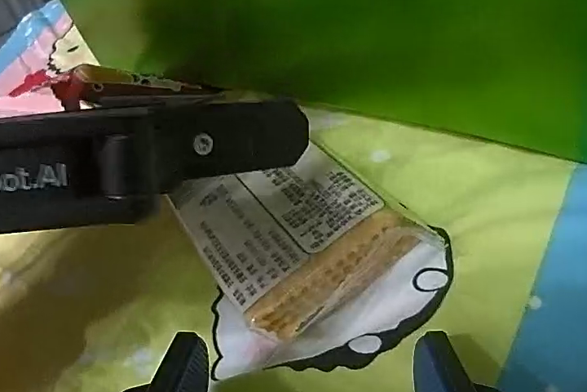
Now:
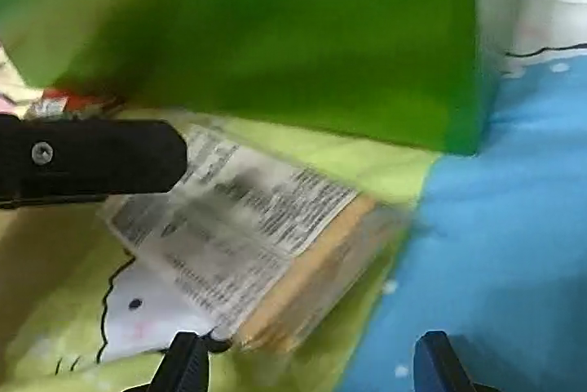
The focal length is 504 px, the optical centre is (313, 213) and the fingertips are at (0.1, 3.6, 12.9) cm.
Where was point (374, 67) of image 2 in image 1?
[497, 67]
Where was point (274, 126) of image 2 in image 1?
[387, 123]
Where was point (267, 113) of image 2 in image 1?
[376, 109]
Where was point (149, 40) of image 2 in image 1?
[243, 26]
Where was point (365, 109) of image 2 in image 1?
[486, 111]
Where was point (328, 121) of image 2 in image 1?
[450, 122]
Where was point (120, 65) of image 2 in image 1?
[209, 50]
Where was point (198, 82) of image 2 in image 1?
[301, 72]
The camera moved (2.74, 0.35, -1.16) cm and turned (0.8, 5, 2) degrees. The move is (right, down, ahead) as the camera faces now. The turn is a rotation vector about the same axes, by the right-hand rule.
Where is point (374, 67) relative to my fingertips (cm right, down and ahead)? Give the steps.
Same point in image 1: (497, 67)
Lens distortion: too large to triangulate
Depth by eye: about 14.9 cm
Right of the camera: about 1.9 cm
Down from the camera: about -4.5 cm
Offset = (right, down, depth) - fingertips = (1.9, -4.5, 14.9) - (0.1, 3.6, 12.9) = (1.8, -8.1, 2.0) cm
Between the fingers? no
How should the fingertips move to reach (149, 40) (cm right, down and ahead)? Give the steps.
Same point in image 1: (243, 26)
Lens distortion: too large to triangulate
Depth by eye: about 18.2 cm
Right of the camera: about -6.4 cm
Down from the camera: about -6.8 cm
Offset = (right, down, depth) - fingertips = (-6.4, -6.8, 18.2) - (0.1, 3.6, 12.9) = (-6.5, -10.4, 5.3) cm
Between the fingers? no
